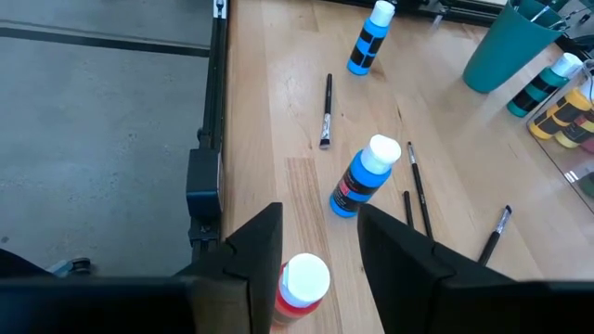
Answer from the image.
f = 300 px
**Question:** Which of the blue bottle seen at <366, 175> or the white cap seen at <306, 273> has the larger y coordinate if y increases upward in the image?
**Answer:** The blue bottle.

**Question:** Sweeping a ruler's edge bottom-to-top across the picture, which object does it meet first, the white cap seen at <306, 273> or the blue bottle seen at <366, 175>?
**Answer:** The white cap.

